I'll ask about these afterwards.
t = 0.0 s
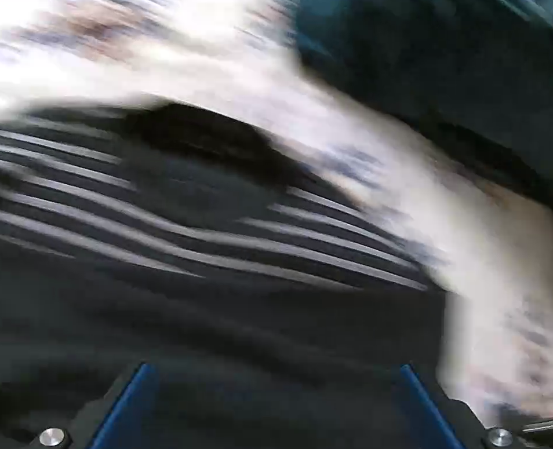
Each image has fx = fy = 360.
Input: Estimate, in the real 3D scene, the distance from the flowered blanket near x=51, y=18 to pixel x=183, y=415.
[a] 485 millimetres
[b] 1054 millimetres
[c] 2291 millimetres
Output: a
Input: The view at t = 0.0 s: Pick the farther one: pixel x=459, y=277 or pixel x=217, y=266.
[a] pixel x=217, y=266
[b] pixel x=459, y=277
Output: b
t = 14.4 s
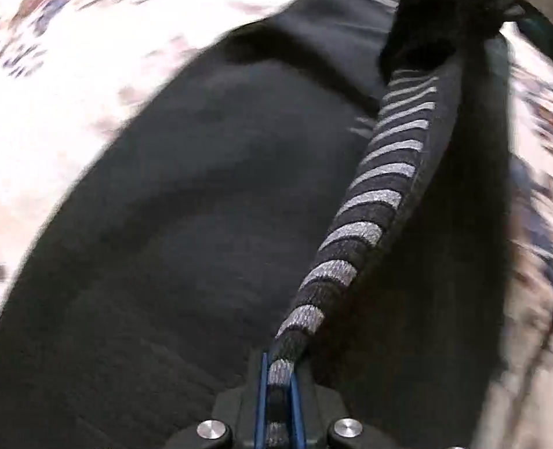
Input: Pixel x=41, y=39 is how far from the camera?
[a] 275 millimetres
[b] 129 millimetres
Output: a
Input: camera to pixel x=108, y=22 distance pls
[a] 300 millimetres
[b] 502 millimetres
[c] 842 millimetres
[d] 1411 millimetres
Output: a
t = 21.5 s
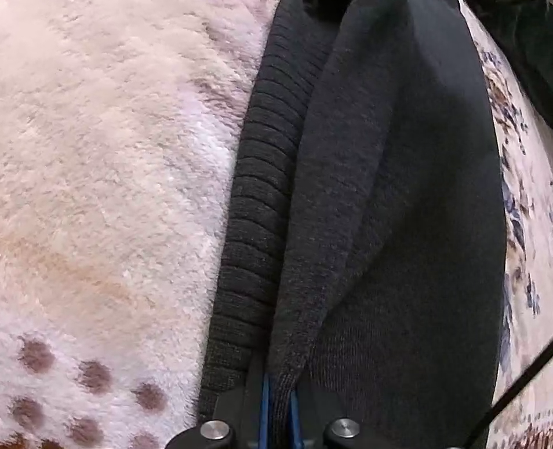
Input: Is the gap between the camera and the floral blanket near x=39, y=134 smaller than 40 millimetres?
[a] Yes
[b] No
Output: b
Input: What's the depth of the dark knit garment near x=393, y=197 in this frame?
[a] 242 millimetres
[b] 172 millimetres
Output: b
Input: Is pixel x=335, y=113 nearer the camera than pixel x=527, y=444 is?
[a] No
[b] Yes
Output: b
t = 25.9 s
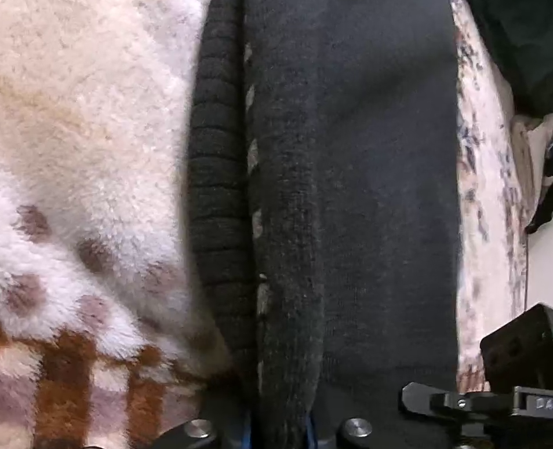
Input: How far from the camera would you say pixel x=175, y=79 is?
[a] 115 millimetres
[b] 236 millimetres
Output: a
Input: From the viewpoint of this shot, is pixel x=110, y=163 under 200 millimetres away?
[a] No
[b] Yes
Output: b
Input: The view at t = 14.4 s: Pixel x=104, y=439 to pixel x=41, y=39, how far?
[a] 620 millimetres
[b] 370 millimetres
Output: b
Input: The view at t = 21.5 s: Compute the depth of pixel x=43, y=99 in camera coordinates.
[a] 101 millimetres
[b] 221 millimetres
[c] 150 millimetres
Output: a
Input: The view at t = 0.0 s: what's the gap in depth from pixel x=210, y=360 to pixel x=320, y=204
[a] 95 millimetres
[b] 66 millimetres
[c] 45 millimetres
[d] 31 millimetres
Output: a
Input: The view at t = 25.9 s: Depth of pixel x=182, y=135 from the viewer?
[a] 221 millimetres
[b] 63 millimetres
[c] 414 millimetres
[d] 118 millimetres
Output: d
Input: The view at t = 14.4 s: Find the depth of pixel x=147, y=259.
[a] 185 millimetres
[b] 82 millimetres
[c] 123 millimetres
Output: a
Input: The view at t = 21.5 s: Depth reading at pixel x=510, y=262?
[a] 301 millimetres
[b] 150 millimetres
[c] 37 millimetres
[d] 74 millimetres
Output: a
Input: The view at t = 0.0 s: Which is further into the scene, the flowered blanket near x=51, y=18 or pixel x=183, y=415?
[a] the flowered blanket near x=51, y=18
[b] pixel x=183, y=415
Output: a
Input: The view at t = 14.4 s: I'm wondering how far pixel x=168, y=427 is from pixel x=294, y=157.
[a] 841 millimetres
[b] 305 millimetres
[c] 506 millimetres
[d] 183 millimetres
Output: d
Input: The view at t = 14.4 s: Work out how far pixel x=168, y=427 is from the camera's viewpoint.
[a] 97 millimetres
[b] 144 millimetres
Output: b
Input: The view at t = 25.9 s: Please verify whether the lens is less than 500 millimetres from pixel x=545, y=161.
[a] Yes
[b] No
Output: b
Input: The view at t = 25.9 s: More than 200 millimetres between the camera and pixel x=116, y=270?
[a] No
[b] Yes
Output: a
